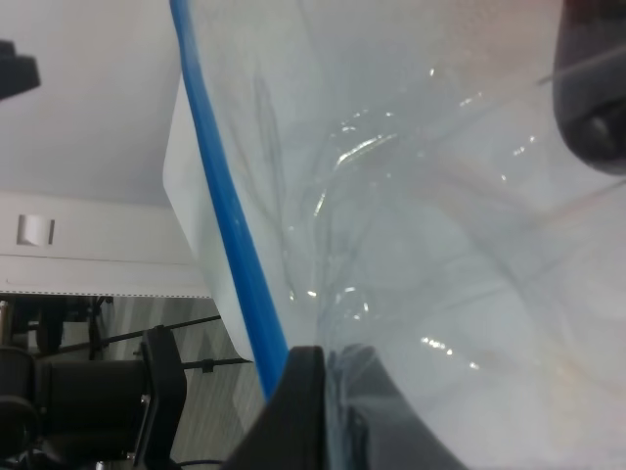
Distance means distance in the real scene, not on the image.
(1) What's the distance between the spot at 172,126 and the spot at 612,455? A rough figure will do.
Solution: I'd say 73 cm.
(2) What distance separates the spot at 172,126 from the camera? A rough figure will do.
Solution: Close to 84 cm.
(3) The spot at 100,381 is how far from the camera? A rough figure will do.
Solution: That's 56 cm.
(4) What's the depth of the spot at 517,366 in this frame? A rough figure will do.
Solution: Roughly 26 cm.
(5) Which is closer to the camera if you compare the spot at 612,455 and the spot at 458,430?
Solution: I'd say the spot at 612,455.
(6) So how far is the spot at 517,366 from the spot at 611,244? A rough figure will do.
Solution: Somewhere around 7 cm.
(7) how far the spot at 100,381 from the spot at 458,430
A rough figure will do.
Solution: Close to 40 cm.
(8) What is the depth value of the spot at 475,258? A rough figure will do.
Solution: Somewhere near 28 cm.
